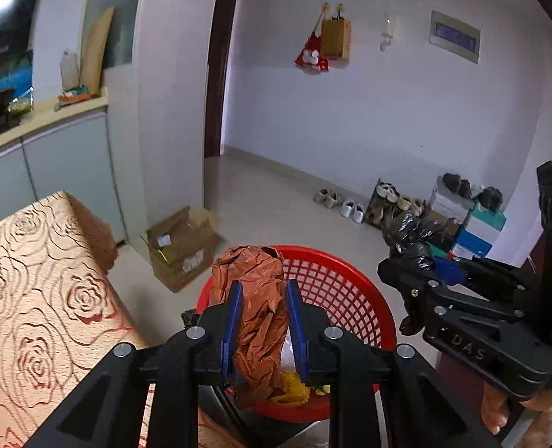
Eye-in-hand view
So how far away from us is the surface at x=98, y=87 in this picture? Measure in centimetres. Looks like 64.2 centimeters.
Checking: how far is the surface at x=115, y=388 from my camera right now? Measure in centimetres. Roughly 4.4 centimeters.
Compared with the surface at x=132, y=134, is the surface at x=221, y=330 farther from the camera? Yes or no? No.
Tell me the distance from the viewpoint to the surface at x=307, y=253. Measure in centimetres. Maybe 29.5 centimeters.
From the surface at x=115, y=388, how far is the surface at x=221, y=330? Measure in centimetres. Close to 4.4 centimeters.
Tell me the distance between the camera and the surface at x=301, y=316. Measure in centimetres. Estimated at 8.8 centimeters.
